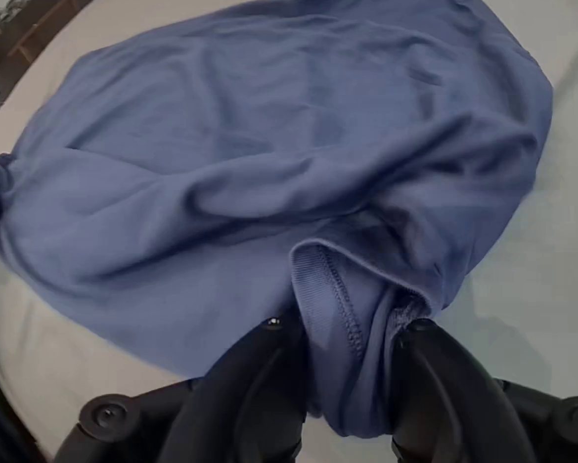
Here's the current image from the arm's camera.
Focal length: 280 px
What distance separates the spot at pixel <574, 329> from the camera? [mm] 89 millimeters.
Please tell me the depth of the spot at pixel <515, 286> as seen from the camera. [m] 0.109 meters.
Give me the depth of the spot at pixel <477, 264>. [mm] 125 millimeters.
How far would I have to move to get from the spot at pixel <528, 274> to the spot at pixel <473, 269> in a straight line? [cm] 3.1 centimeters.
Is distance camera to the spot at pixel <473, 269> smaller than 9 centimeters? No.
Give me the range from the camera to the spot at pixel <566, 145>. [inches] 4.5 inches.
